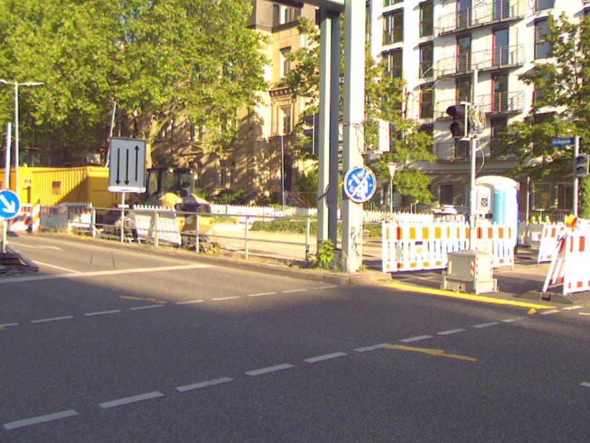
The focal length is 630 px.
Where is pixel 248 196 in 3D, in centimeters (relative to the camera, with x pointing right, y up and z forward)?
(-366, 190, 4824)

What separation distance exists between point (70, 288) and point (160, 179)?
34.4 ft

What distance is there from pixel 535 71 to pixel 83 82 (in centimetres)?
3134

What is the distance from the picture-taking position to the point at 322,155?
40.3ft

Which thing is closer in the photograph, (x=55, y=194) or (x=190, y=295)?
(x=190, y=295)

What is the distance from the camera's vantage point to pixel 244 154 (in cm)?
4885

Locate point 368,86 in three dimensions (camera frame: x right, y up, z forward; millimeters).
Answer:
(3921, 7035, 34183)

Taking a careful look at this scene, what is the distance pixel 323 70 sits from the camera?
1227cm

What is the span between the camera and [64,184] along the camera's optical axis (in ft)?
82.6

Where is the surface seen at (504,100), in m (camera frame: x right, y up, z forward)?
(13.84, 7.78, 42.49)

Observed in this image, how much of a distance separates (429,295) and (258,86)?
33959 millimetres

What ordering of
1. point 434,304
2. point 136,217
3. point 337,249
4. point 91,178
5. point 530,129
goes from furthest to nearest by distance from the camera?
1. point 530,129
2. point 91,178
3. point 136,217
4. point 337,249
5. point 434,304

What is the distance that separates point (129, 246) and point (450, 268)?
31.1 feet

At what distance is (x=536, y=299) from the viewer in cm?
980

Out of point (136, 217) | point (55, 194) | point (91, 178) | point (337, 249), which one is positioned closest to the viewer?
point (337, 249)

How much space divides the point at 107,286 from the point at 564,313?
269 inches

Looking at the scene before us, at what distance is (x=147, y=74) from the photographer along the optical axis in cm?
3849

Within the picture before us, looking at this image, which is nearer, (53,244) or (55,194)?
(53,244)

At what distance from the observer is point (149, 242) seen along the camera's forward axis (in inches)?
686

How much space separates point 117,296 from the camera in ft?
30.5

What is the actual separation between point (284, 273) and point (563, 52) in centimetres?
3094

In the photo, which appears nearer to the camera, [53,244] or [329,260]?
[329,260]

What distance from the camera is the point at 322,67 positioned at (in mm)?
12265
